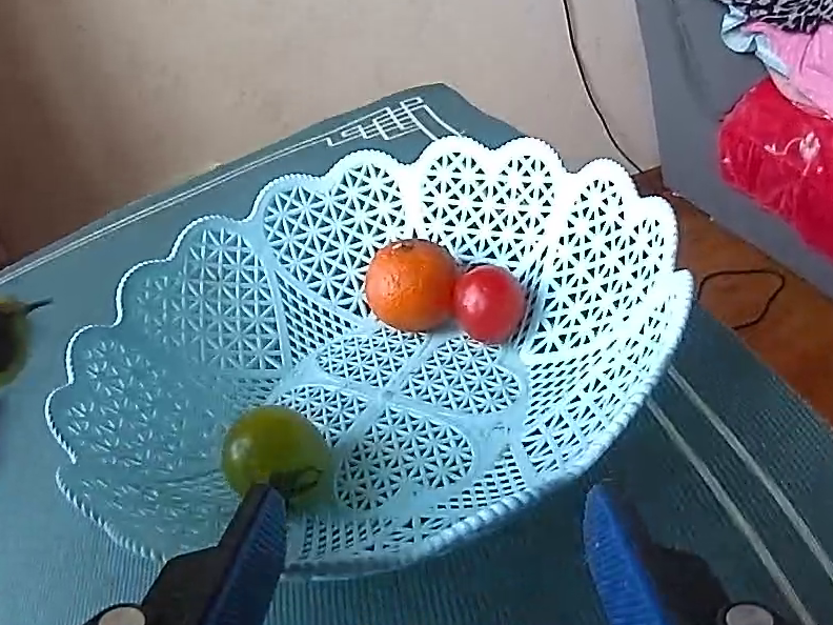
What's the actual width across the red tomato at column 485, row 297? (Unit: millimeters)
27 millimeters
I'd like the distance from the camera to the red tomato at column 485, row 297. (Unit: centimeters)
23.7 centimeters
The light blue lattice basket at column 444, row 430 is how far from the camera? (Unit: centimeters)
21.8 centimeters
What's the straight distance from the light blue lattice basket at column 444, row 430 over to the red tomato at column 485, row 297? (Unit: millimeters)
52 millimeters
